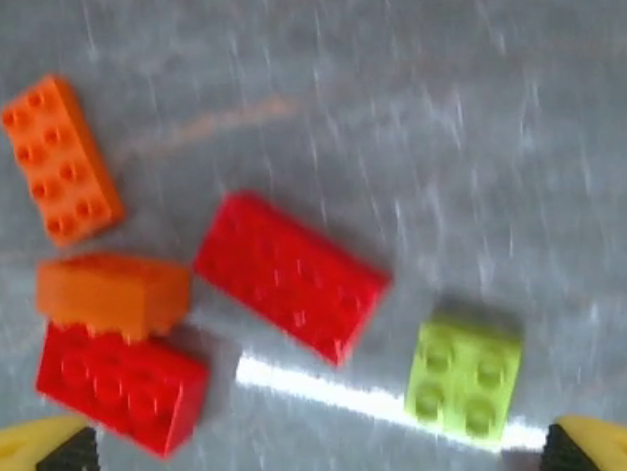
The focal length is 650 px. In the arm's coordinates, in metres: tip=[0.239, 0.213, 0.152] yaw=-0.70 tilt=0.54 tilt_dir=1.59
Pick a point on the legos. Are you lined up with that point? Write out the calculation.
Legos: pixel (290, 277)
Going straight down, the gripper lands at: (465, 284)
Offset right in the picture ~ -0.055 m
Offset up in the picture ~ 0.002 m
Picture right, in the arm's axes = (cos(yaw), sin(yaw)) = (cos(-0.70), sin(-0.70)) = (0.765, -0.644)
Picture up, in the arm's axes = (-sin(yaw), cos(yaw)) = (0.644, 0.765)
Move = offset right * picture right + offset up * picture up = -0.055 * (0.765, -0.644) + 0.002 * (0.644, 0.765) = (-0.041, 0.037) m
Target = tip + move = (0.239, 0.213) + (-0.041, 0.037) = (0.198, 0.250) m
Distance to move = sqrt((-0.041)**2 + 0.037**2) = 0.055 m
Lined up (within 0.02 m)? 0.055 >= 0.02, so no
